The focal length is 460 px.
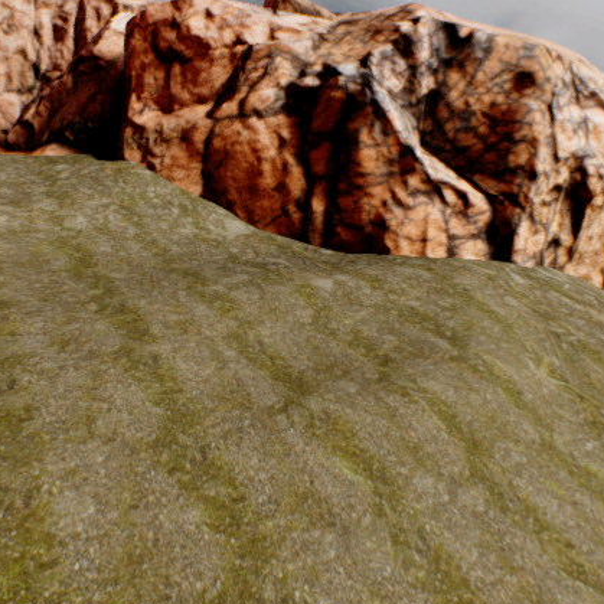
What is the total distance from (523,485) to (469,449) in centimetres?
127

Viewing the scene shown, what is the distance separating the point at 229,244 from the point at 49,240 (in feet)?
25.6

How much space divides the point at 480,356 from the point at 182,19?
80.8 ft

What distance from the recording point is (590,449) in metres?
13.9

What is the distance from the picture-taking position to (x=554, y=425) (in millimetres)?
13976

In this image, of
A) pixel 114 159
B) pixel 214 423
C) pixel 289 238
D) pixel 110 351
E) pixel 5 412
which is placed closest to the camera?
pixel 5 412

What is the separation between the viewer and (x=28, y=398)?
899 cm

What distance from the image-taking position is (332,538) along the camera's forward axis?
27.6 feet

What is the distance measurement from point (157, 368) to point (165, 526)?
4.15m

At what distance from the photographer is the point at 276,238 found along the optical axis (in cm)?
2349

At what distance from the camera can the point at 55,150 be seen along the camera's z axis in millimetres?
29514

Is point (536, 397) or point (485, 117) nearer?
point (536, 397)

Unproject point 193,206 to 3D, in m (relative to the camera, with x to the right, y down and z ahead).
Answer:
(-5.80, -5.12, 23.63)

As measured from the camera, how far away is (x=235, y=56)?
81.0ft

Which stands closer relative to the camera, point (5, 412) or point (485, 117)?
point (5, 412)

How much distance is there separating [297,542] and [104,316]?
7.78 metres

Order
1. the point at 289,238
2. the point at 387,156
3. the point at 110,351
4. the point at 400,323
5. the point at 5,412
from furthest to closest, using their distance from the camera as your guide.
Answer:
1. the point at 289,238
2. the point at 387,156
3. the point at 400,323
4. the point at 110,351
5. the point at 5,412

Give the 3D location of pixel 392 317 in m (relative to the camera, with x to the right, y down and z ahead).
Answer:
(3.00, 0.44, 16.39)

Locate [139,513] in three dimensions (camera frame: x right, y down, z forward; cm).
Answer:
(-267, 337, 760)

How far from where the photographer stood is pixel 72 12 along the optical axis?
148 ft

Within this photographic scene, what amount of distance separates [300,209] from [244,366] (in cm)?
1319

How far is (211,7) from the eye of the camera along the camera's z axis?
25.3m

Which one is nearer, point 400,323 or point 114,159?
point 400,323
